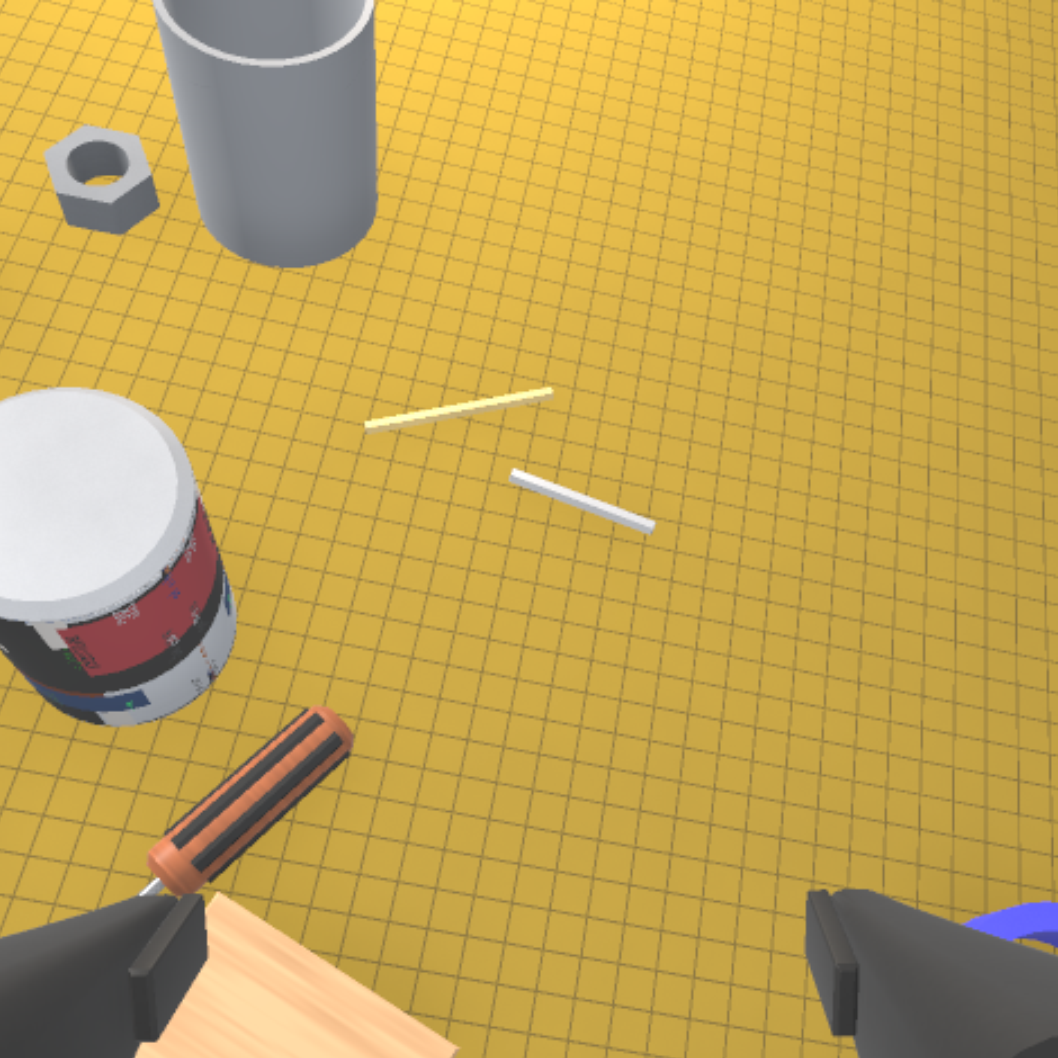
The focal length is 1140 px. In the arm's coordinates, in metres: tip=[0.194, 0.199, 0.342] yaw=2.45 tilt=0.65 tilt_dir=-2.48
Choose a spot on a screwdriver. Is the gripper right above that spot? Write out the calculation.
Screwdriver: pixel (248, 802)
Spot straight below the gripper: (429, 1028)
Gap right in the picture ~ -0.064 m
Gap up in the picture ~ 0.068 m
Picture right, in the arm's axes = (cos(yaw), sin(yaw)) = (cos(2.45), sin(2.45)) = (-0.770, 0.638)
Picture up, in the arm's axes = (-sin(yaw), cos(yaw)) = (-0.638, -0.770)
Move = gap right * picture right + gap up * picture up = -0.064 * (-0.770, 0.638) + 0.068 * (-0.638, -0.770) = (0.006, -0.093) m
Target = tip + move = (0.194, 0.199) + (0.006, -0.093) = (0.200, 0.106) m
Length of the move = sqrt(0.006**2 + (-0.093)**2) = 0.093 m
Lined up (within 0.02 m)? 0.093 >= 0.02, so no
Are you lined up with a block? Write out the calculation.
Block: pixel (284, 1018)
Spot straight below the gripper: (429, 1028)
Gap right in the picture ~ -0.040 m
Gap up in the picture ~ 0.000 m
Picture right, in the arm's axes = (cos(yaw), sin(yaw)) = (cos(2.45), sin(2.45)) = (-0.770, 0.638)
Picture up, in the arm's axes = (-sin(yaw), cos(yaw)) = (-0.638, -0.770)
Move = gap right * picture right + gap up * picture up = -0.040 * (-0.770, 0.638) + 0.000 * (-0.638, -0.770) = (0.031, -0.026) m
Target = tip + move = (0.194, 0.199) + (0.031, -0.026) = (0.225, 0.173) m
Length of the move = sqrt(0.031**2 + (-0.026)**2) = 0.040 m
Lined up (within 0.02 m)? 0.040 >= 0.02, so no
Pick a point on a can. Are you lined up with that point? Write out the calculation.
Can: pixel (82, 552)
Spot straight below the gripper: (429, 1028)
Gap right in the picture ~ -0.103 m
Gap up in the picture ~ 0.116 m
Picture right, in the arm's axes = (cos(yaw), sin(yaw)) = (cos(2.45), sin(2.45)) = (-0.770, 0.638)
Picture up, in the arm's axes = (-sin(yaw), cos(yaw)) = (-0.638, -0.770)
Move = gap right * picture right + gap up * picture up = -0.103 * (-0.770, 0.638) + 0.116 * (-0.638, -0.770) = (0.005, -0.155) m
Target = tip + move = (0.194, 0.199) + (0.005, -0.155) = (0.199, 0.044) m
Length of the move = sqrt(0.005**2 + (-0.155)**2) = 0.155 m
Lined up (within 0.02 m)? 0.155 >= 0.02, so no
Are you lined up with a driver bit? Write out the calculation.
Driver bit: pixel (581, 500)
Spot straight below the gripper: (429, 1028)
Gap right in the picture ~ 0.050 m
Gap up in the picture ~ 0.197 m
Picture right, in the arm's axes = (cos(yaw), sin(yaw)) = (cos(2.45), sin(2.45)) = (-0.770, 0.638)
Picture up, in the arm's axes = (-sin(yaw), cos(yaw)) = (-0.638, -0.770)
Move = gap right * picture right + gap up * picture up = 0.050 * (-0.770, 0.638) + 0.197 * (-0.638, -0.770) = (-0.164, -0.120) m
Target = tip + move = (0.194, 0.199) + (-0.164, -0.120) = (0.030, 0.079) m
Length of the move = sqrt((-0.164)**2 + (-0.120)**2) = 0.203 m
Lined up (within 0.02 m)? 0.203 >= 0.02, so no
